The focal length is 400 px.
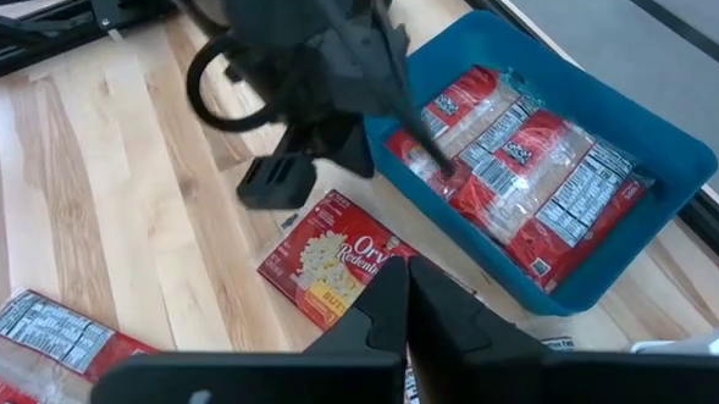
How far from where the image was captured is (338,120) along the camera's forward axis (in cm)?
28.9

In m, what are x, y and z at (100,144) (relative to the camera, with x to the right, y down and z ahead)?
(-0.297, -0.066, 0.455)

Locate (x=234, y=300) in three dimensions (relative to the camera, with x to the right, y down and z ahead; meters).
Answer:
(-0.111, 0.088, 0.352)

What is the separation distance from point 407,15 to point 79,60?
43.5cm

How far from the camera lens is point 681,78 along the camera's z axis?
147.1 cm

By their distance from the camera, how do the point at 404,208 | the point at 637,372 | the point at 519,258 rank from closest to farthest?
the point at 637,372 → the point at 519,258 → the point at 404,208

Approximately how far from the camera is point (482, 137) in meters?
0.368

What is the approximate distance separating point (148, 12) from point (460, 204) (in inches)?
19.21

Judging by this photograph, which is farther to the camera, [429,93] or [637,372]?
[429,93]

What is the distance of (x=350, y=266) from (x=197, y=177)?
7.93 inches

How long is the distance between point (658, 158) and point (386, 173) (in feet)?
0.783

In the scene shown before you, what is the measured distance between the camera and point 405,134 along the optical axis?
380 millimetres

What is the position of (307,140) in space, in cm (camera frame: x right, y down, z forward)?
(-3.6, -4.2, 27.2)

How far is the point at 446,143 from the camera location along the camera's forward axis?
369mm

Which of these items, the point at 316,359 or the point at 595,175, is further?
the point at 595,175

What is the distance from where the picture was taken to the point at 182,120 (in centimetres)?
45.9

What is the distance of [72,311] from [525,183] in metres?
0.417

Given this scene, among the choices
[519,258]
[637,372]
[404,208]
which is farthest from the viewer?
[404,208]

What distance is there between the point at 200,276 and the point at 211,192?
0.090m

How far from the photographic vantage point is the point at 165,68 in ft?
1.645

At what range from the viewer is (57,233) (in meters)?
0.406

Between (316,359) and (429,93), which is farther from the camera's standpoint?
(429,93)

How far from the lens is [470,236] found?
311 millimetres
